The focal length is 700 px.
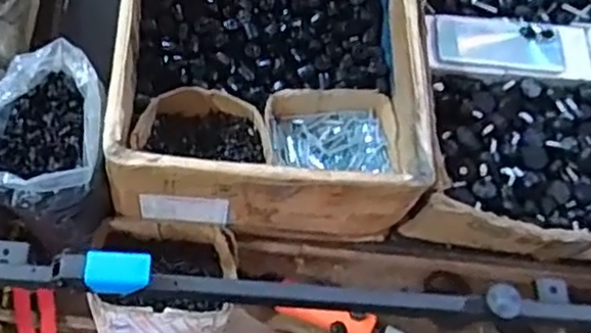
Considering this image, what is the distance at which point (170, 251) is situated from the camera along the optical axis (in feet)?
2.82

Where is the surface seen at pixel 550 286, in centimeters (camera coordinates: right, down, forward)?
(22.3, 10.6, 68.6)

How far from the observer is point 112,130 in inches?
28.29

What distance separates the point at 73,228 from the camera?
0.77 metres

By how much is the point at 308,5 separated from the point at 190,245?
0.37m

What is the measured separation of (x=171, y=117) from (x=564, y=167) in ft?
1.60

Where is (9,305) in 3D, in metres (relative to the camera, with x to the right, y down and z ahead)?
(-0.339, 0.168, 0.809)

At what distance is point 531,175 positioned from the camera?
902 mm

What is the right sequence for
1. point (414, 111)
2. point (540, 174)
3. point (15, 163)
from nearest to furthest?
point (15, 163)
point (414, 111)
point (540, 174)

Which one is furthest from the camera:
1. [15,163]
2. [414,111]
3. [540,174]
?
[540,174]

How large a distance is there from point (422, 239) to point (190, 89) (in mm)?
339

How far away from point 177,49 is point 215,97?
0.331 feet

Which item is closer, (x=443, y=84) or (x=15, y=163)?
(x=15, y=163)

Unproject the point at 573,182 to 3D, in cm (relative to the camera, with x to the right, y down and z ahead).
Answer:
(33.0, 1.7, 92.3)

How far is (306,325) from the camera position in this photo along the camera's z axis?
88.3cm

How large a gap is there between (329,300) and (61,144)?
32.6cm

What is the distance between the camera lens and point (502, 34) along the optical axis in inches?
38.56

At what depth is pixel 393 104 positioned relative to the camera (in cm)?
89.7

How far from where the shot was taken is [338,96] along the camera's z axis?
907mm

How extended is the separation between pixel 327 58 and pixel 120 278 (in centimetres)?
47.4

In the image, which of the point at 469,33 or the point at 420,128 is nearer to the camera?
the point at 420,128

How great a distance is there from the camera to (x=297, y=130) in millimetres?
919

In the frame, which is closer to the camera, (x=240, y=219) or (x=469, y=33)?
(x=240, y=219)
